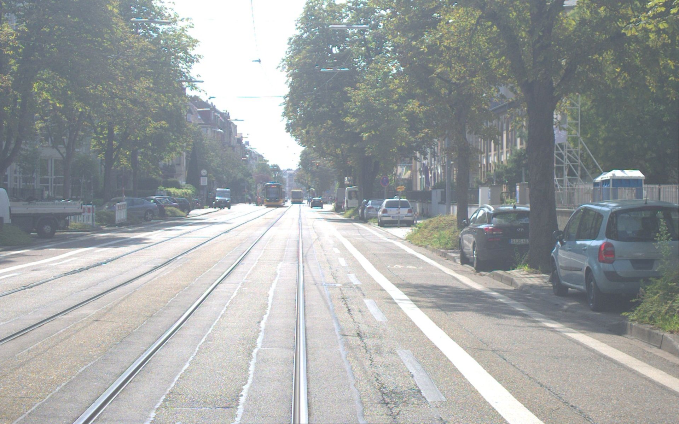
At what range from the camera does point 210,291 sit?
19.3 meters

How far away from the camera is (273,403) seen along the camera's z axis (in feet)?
29.3

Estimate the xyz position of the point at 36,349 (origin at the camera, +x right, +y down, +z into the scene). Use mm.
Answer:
(-2952, 1389, 11915)

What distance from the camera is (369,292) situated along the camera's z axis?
767 inches

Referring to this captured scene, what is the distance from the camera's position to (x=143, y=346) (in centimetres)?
1225

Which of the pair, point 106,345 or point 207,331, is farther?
point 207,331

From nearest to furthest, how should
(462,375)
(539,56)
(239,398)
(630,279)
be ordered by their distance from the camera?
(239,398)
(462,375)
(630,279)
(539,56)

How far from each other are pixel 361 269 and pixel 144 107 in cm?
3864

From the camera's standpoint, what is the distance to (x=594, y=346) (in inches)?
534

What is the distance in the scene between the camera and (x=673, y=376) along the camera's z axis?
1143 centimetres

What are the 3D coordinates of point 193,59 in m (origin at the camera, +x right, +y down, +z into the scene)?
(-8.75, -8.99, 74.01)

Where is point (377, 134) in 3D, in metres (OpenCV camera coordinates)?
(2.39, -4.32, 71.70)

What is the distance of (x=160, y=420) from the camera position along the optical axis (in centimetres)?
831

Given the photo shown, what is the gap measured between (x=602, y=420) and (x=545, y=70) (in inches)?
613

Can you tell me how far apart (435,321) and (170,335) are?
150 inches

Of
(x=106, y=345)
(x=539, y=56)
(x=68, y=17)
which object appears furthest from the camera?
(x=68, y=17)

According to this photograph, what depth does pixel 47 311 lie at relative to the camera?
15.7 m

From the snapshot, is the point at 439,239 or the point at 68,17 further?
the point at 68,17

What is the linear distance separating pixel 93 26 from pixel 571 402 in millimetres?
39792

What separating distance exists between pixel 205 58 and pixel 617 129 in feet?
91.9

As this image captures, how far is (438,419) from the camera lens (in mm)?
8563

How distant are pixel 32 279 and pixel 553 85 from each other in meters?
10.6

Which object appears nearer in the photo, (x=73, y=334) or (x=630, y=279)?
(x=73, y=334)
